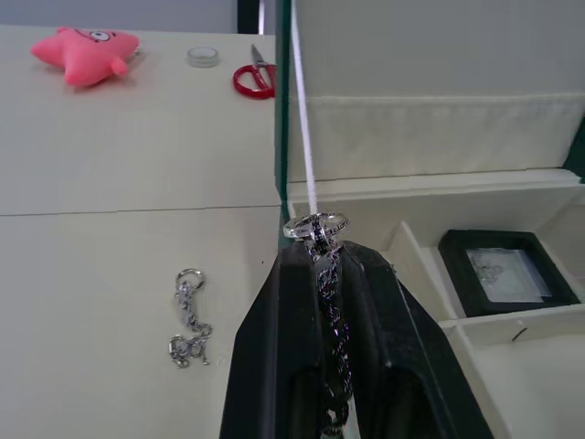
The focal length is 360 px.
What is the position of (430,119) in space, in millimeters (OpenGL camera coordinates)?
(92, 65, -237)

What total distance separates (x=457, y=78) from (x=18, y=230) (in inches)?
12.94

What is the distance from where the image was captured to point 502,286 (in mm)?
246

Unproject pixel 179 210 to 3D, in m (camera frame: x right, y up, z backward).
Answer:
(-0.091, 0.006, -0.297)

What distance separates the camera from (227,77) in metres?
0.472

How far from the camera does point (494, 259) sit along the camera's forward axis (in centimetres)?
26.1

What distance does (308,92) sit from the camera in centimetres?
21.5

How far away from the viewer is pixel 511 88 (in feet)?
0.772

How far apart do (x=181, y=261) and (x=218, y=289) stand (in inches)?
1.48

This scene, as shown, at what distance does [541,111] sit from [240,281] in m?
0.239

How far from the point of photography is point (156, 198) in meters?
0.305

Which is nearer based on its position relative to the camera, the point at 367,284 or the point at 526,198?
the point at 367,284

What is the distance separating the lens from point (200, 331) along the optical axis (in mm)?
224

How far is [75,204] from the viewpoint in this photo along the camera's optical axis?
294mm

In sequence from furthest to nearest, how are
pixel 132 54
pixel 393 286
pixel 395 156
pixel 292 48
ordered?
pixel 132 54 > pixel 395 156 > pixel 292 48 > pixel 393 286

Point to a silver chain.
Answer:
(334, 320)

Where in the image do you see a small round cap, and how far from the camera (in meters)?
(203, 57), 0.492 meters

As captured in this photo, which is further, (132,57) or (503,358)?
(132,57)
